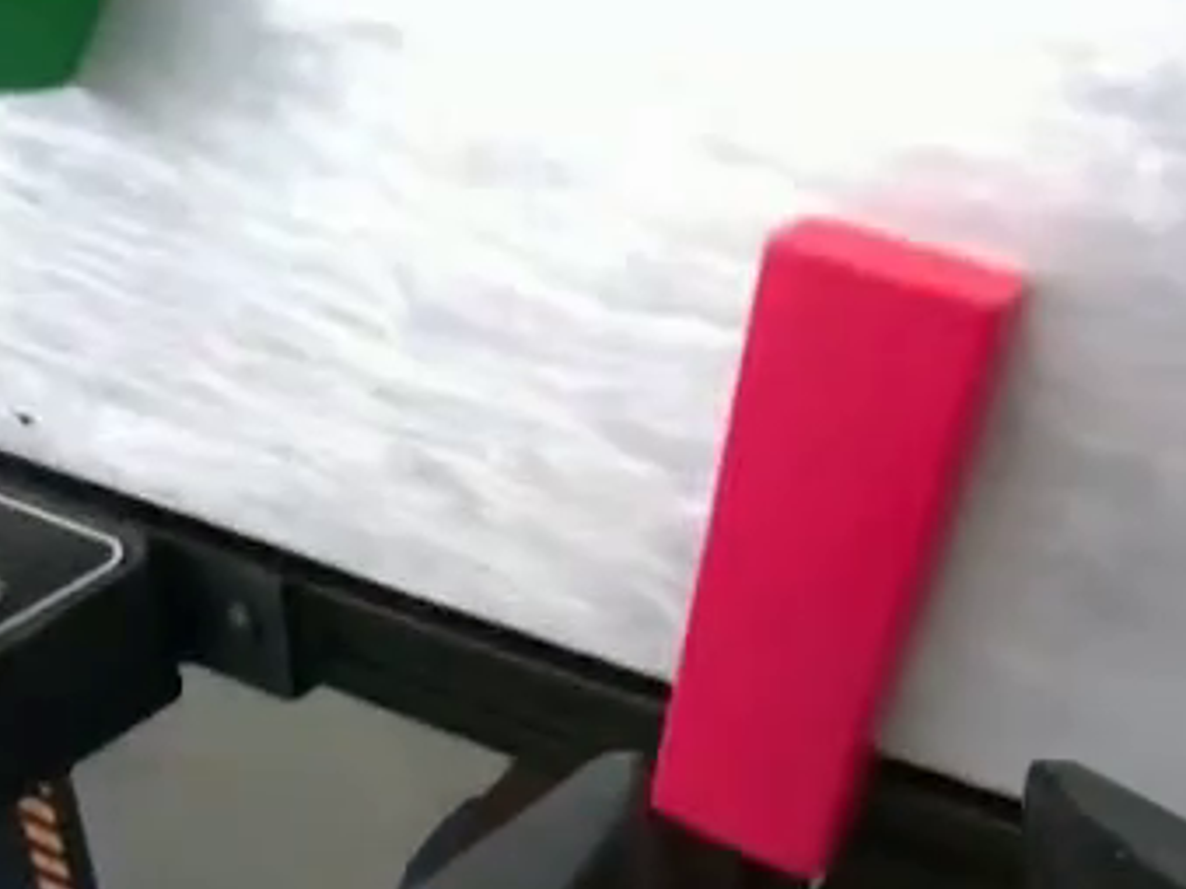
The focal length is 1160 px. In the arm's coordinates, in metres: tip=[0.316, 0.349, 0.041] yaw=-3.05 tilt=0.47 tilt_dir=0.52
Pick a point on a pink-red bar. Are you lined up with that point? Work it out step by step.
Pink-red bar: at (830, 540)
Where the gripper would land: (965, 611)
Gap right in the image ≈ -0.013 m
Gap up in the image ≈ 0.014 m
Image right, in the arm's axes = (cos(yaw), sin(yaw)) = (cos(-3.05), sin(-3.05)) = (-0.996, -0.091)
Image up, in the arm's axes = (-sin(yaw), cos(yaw)) = (0.091, -0.996)
Move = gap right · image right + gap up · image up = -0.013 · (-0.996, -0.091) + 0.014 · (0.091, -0.996) = (0.014, -0.013) m
New position = tip + move = (0.316, 0.349) + (0.014, -0.013) = (0.330, 0.336) m
Distance to move = √(0.014² + (-0.013)²) = 0.019 m
Lined up (within 0.02 m)? 0.019 < 0.02, so yes
